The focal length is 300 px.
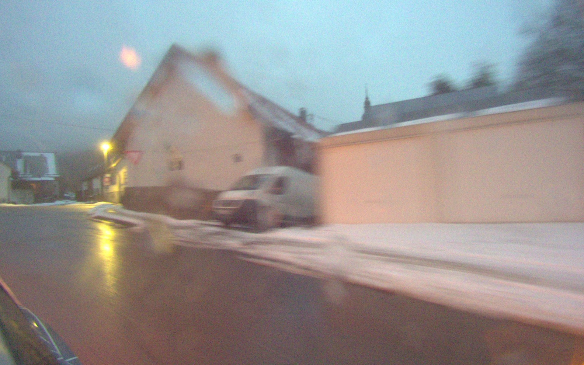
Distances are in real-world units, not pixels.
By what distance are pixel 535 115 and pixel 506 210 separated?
2025mm

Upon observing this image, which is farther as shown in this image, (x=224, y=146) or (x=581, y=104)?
(x=224, y=146)

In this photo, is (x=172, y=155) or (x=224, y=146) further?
(x=172, y=155)

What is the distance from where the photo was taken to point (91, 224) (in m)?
11.2

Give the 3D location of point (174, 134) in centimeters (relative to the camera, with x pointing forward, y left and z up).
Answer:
(1750, 653, 261)

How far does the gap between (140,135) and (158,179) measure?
306 cm

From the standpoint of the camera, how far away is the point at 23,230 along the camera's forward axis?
966cm

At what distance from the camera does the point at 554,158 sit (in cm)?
631

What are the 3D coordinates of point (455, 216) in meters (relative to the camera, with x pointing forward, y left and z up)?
(7.05, -3.92, -0.80)

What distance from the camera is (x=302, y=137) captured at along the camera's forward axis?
1583 centimetres

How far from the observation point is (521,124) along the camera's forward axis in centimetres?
653

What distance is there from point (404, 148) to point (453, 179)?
1304 mm

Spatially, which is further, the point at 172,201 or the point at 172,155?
the point at 172,155

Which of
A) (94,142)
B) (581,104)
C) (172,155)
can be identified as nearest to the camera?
(581,104)

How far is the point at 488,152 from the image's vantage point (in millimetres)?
6788

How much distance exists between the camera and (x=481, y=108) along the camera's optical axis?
22.9ft

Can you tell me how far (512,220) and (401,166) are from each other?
8.30 feet

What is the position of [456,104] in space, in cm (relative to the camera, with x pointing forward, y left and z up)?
(699, -389, 172)

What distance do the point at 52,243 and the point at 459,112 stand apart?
10240 millimetres

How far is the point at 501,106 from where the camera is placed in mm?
6757

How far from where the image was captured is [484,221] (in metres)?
6.75

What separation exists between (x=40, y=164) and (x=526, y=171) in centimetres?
8448

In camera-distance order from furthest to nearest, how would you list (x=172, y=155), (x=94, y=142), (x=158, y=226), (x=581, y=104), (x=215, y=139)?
(x=172, y=155) → (x=215, y=139) → (x=94, y=142) → (x=158, y=226) → (x=581, y=104)
